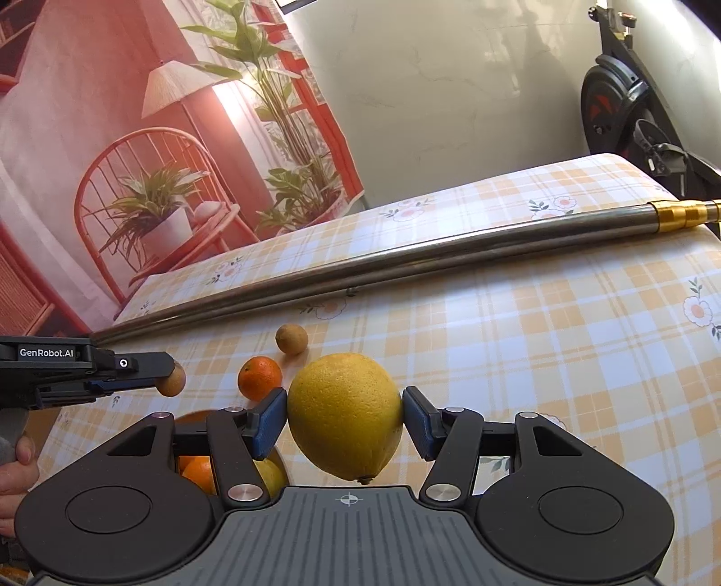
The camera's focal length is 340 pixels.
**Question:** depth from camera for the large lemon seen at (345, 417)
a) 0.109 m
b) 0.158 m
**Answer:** a)

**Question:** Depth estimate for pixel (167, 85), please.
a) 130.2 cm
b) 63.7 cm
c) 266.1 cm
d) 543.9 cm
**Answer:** b)

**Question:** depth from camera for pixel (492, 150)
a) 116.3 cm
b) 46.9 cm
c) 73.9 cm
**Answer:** a)

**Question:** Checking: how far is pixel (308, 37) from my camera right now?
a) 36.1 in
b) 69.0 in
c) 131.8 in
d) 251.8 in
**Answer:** a)

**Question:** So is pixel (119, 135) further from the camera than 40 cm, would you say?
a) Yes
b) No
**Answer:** a)

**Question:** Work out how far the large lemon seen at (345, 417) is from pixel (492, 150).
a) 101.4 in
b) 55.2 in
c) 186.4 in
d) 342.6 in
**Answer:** b)

